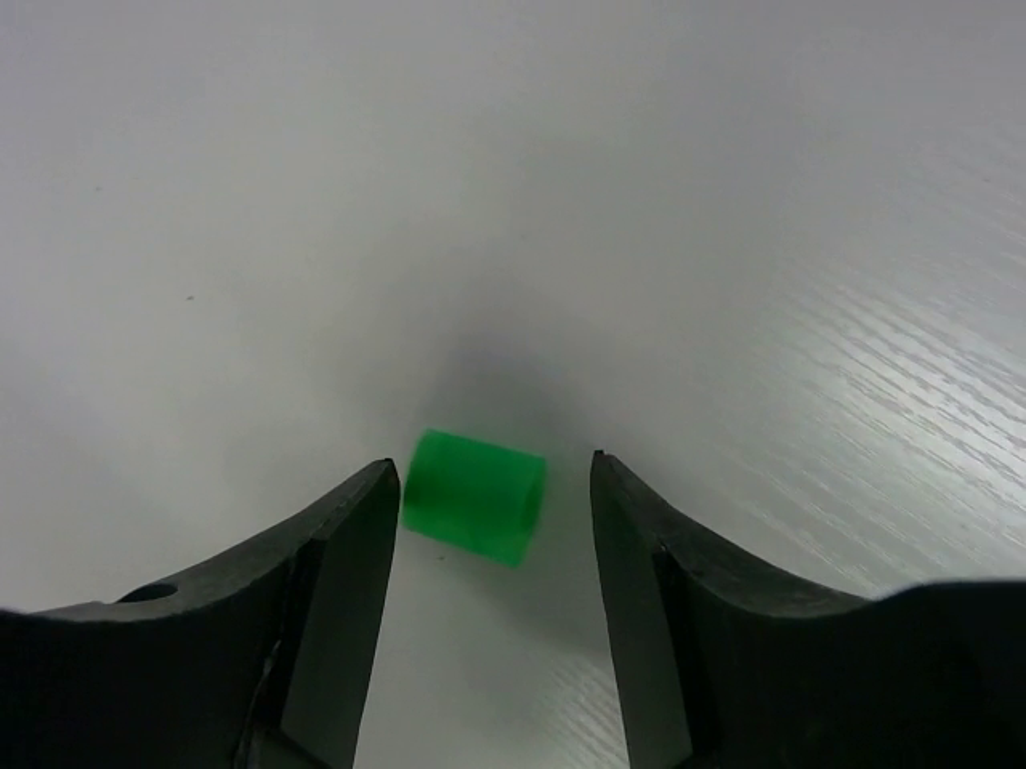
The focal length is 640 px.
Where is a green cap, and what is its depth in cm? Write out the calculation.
Position in the image: (475, 492)
Opposite edges: (408, 479), (538, 514)
Apparent size = √((538 − 408)² + (514 − 479)²) = 135 px
True size ≈ 3.1 cm
Distance from the camera = focal length × true size ÷ apparent size = 640 × 3.1 ÷ 135 = 14.7 cm
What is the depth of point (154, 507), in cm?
18.5
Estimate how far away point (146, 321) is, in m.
0.187
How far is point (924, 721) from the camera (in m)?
0.032
